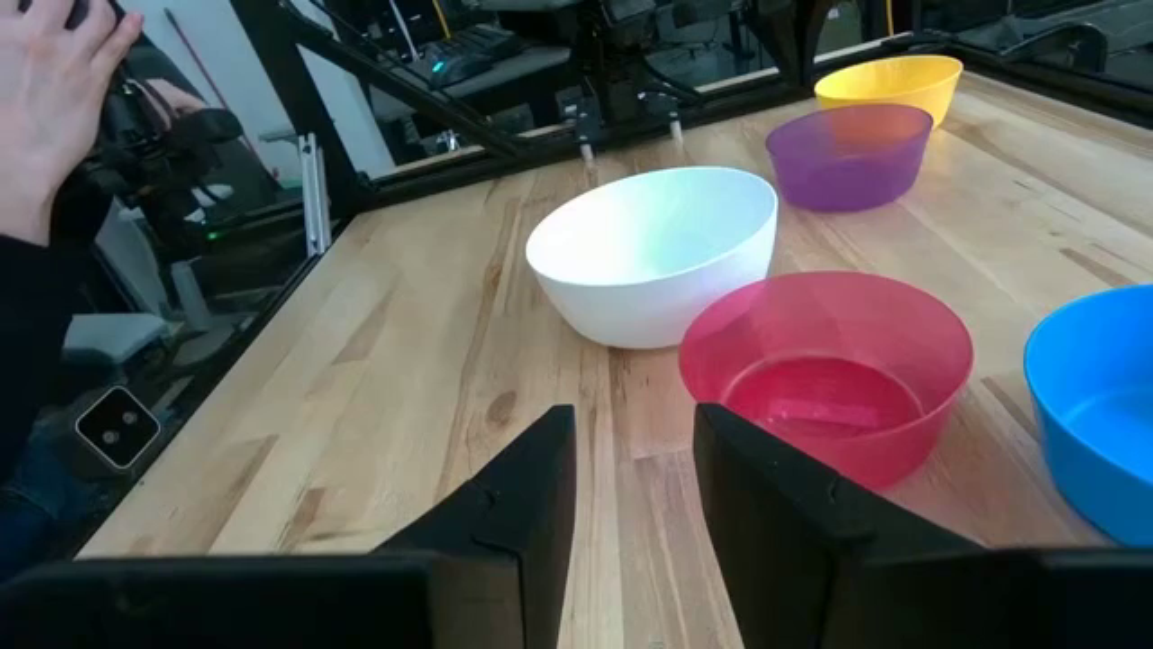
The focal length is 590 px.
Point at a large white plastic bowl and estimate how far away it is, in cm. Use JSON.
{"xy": [658, 242], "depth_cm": 43.0}
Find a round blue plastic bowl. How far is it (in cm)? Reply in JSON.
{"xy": [1090, 343], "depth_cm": 23.5}
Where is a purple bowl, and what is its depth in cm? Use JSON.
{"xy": [847, 152], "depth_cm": 43.8}
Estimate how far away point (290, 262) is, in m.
0.676
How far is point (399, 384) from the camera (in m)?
0.391
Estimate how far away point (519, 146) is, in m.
0.718
